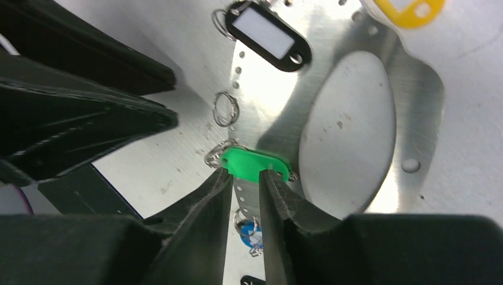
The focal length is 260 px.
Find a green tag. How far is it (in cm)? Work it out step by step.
Position in the image: (243, 161)
Edge pixels: (251, 181), (258, 153)
Span in the image = sqrt((258 - 251)**2 + (181 - 153)**2) = 29 px
Real span ~ 2.0 cm
Depth = focal length * real span / span in the image = 260 * 2.0 / 29 = 17.9 cm
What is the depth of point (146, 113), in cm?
13.8
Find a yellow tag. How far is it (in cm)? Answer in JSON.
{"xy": [422, 11], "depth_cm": 11.4}
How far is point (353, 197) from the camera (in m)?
0.164
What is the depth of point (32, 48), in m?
0.135
